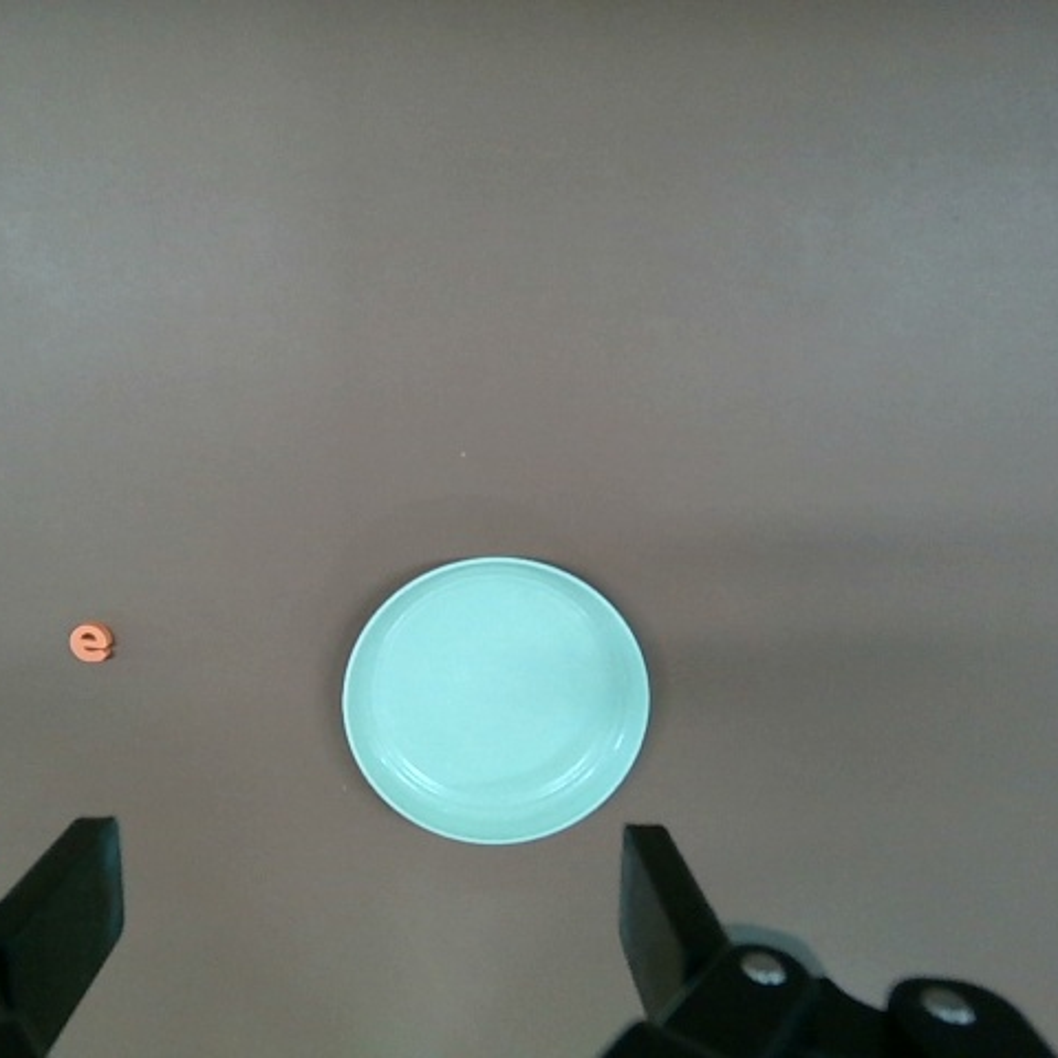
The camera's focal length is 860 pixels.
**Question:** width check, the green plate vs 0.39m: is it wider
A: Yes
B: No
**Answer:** B

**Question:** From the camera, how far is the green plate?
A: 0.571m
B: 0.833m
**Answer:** A

